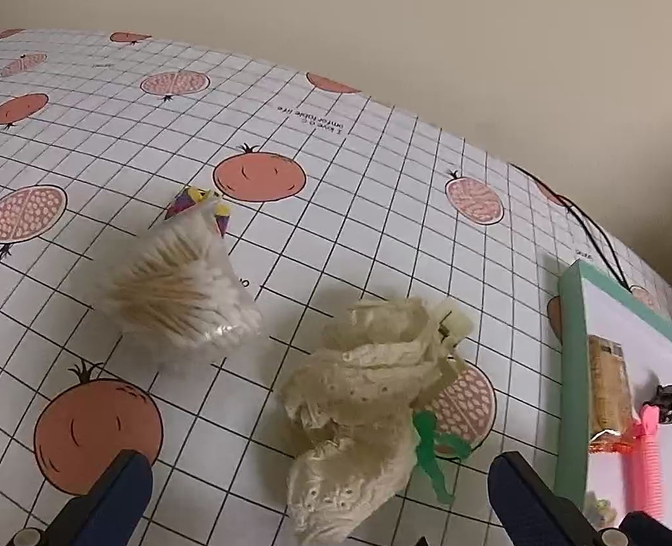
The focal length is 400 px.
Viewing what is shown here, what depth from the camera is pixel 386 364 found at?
151mm

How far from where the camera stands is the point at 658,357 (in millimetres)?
320

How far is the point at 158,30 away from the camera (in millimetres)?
484

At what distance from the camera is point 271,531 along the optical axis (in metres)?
0.157

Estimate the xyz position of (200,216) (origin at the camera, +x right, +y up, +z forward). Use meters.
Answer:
(-0.070, 0.031, 0.199)

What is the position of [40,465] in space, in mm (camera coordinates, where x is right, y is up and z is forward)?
(-147, -88, 140)

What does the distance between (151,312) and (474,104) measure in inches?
18.33

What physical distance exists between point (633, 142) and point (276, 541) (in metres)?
0.585

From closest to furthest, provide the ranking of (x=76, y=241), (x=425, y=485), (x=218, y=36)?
(x=425, y=485), (x=76, y=241), (x=218, y=36)

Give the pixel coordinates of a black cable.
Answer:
(587,224)

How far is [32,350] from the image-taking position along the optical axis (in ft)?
0.566

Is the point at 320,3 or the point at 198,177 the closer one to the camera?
the point at 198,177

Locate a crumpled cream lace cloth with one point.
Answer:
(359, 401)

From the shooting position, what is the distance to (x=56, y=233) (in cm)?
22.2

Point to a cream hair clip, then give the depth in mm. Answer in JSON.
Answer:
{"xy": [453, 322], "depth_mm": 207}

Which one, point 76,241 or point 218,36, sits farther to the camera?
point 218,36

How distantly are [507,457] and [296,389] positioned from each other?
0.099 meters

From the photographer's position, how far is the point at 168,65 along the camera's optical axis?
387 millimetres

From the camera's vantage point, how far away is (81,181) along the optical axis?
255 mm

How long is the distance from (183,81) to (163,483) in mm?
381
